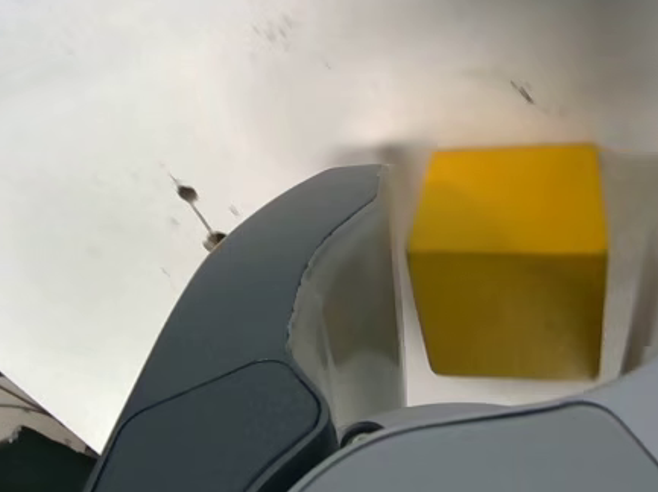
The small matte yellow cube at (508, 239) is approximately 4 centimetres in width.
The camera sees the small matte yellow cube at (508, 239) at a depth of 11 centimetres.
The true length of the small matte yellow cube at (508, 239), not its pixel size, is 5 centimetres.
